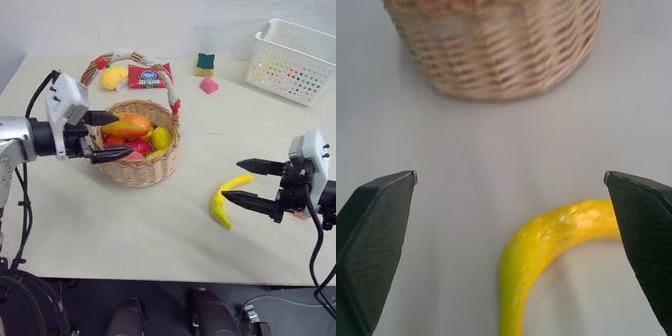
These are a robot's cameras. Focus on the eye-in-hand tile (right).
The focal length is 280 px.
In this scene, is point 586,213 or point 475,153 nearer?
point 586,213

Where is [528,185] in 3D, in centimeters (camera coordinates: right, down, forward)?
(1.7, 1.2, 19.1)

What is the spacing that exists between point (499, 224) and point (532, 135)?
0.077m

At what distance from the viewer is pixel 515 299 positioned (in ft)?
0.459

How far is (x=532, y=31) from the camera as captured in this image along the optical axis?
7.71 inches

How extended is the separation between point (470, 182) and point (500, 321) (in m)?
0.093

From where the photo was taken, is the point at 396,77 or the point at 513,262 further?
the point at 396,77

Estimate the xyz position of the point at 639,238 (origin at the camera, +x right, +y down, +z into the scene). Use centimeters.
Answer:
(3.9, 2.1, 8.1)

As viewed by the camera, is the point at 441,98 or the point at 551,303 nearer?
the point at 551,303

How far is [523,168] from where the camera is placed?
20.0cm

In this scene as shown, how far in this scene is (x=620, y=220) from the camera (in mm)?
94

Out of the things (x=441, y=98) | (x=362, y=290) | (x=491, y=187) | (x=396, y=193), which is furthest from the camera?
(x=441, y=98)

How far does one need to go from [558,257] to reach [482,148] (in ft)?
0.330

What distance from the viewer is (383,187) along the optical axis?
0.074m

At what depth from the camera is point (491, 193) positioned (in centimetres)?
19.3

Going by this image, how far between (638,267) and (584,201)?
0.078 m

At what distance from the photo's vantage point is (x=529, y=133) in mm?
219

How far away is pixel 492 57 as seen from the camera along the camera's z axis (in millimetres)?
207

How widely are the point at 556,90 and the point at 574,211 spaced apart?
12.5 centimetres

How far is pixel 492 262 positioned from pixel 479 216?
31mm

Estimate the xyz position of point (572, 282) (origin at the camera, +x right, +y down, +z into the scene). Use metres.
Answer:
(0.038, 0.064, 0.155)

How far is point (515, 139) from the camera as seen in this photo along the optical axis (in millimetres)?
218

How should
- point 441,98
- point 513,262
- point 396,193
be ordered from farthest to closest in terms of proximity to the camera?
point 441,98 → point 513,262 → point 396,193
